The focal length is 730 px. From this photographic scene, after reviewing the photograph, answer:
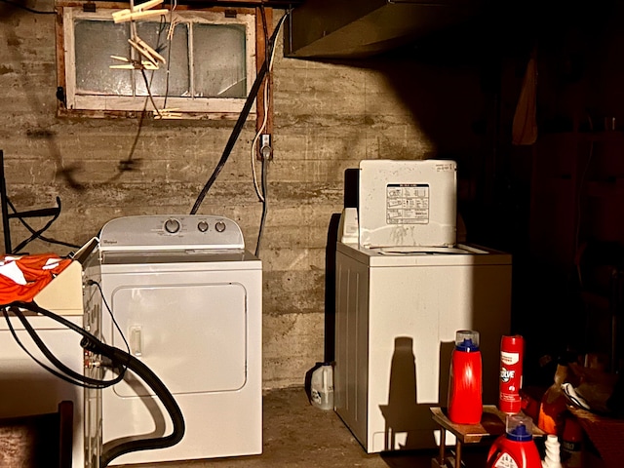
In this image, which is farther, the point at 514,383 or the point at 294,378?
the point at 294,378

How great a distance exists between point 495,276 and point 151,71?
2.08 m

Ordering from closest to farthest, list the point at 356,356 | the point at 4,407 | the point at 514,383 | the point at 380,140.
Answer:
the point at 4,407 < the point at 514,383 < the point at 356,356 < the point at 380,140

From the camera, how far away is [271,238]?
13.3 feet

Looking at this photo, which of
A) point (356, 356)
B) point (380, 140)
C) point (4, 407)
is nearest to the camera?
point (4, 407)

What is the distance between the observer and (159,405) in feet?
10.2

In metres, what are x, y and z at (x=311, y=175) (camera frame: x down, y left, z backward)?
(-0.33, 0.00, -4.07)

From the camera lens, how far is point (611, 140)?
123 inches

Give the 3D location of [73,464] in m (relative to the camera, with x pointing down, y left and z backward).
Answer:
(0.69, 0.72, -2.20)

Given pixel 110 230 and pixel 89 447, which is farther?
pixel 110 230

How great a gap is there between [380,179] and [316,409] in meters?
1.25

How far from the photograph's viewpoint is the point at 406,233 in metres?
3.70

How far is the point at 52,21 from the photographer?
3701 millimetres

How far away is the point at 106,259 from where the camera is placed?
323 cm

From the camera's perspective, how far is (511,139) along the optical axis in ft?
13.2

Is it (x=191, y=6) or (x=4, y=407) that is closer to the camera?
(x=4, y=407)

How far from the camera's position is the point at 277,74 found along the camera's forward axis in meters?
3.97

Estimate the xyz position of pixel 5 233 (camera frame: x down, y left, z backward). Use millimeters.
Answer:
(-2, 1564, -3719)

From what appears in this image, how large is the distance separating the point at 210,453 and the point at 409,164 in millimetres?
1685

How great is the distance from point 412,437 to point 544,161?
1.52 metres

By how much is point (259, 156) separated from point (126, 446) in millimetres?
1695

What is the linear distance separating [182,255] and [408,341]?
1096mm

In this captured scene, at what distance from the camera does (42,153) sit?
376 cm
